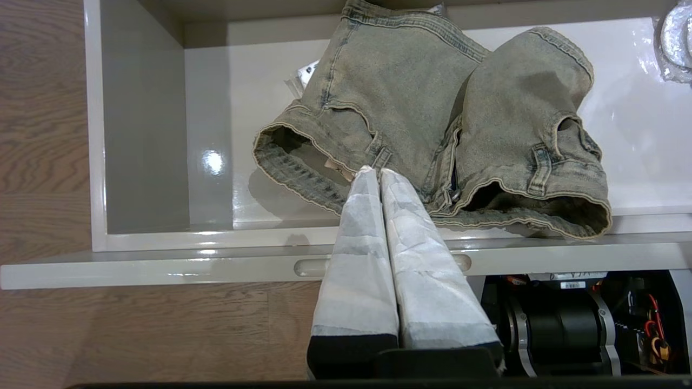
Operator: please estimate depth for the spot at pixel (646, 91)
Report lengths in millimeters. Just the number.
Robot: 421
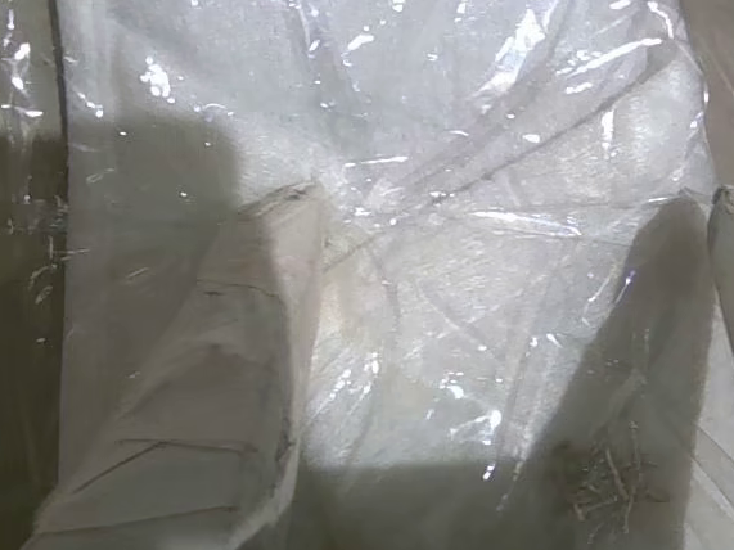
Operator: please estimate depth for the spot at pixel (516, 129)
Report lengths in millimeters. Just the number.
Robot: 157
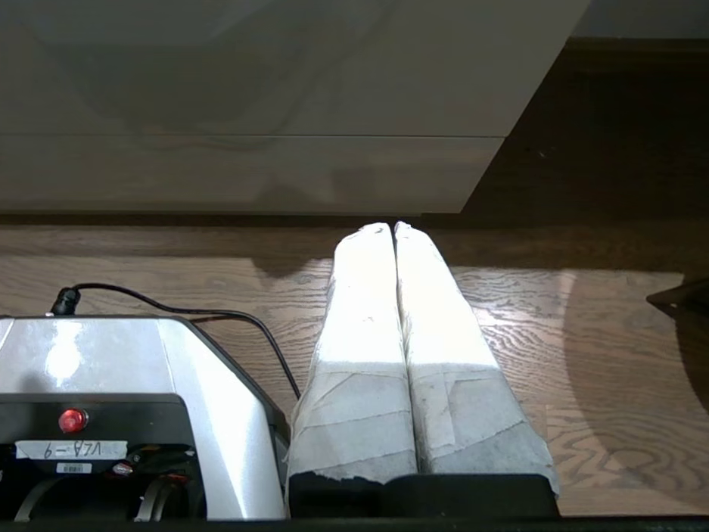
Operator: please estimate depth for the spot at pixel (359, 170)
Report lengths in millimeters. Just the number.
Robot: 643
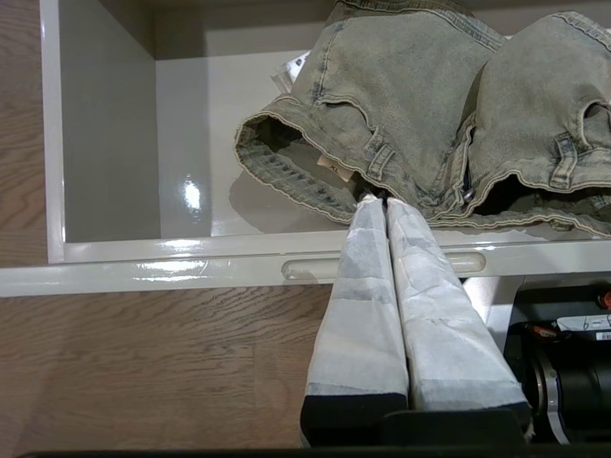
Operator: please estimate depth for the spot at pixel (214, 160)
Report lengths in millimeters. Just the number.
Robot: 452
